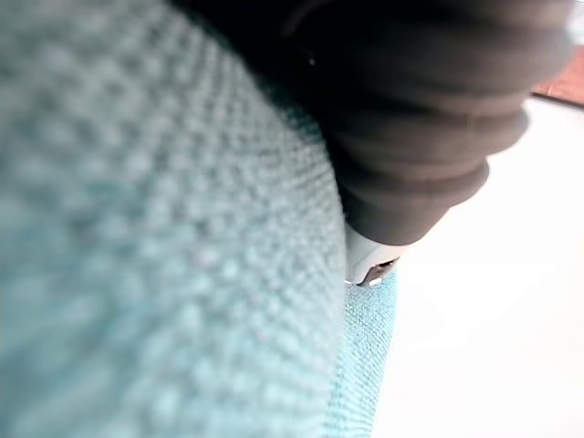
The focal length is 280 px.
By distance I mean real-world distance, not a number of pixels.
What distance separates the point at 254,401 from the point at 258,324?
18 millimetres

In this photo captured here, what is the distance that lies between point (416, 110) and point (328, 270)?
44mm

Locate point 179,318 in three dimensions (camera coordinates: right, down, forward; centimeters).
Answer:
(-2.0, 1.5, 4.6)

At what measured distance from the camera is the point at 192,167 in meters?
0.05

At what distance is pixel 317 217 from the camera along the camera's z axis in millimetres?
76

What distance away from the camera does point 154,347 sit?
4.3 centimetres

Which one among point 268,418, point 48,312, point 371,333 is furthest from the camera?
point 371,333

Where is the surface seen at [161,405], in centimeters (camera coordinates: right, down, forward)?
(-2.1, 2.7, 4.2)

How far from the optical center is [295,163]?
2.87 inches

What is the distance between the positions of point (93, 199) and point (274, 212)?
3.1cm

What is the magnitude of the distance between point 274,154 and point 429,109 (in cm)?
3.6

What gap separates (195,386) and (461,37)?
7.6cm

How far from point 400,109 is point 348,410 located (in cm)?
9.7

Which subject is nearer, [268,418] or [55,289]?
[55,289]

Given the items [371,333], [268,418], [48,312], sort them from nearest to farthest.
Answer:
[48,312], [268,418], [371,333]

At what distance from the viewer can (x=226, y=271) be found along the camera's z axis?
5.3 cm

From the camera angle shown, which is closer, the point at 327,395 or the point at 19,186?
the point at 19,186

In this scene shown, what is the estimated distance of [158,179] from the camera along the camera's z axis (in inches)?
1.91

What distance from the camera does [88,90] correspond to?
43 mm

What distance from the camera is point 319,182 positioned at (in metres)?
0.08

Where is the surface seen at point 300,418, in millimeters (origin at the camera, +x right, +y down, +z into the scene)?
(0, 52, 74)

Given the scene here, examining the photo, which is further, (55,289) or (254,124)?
(254,124)

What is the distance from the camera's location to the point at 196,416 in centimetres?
4.5
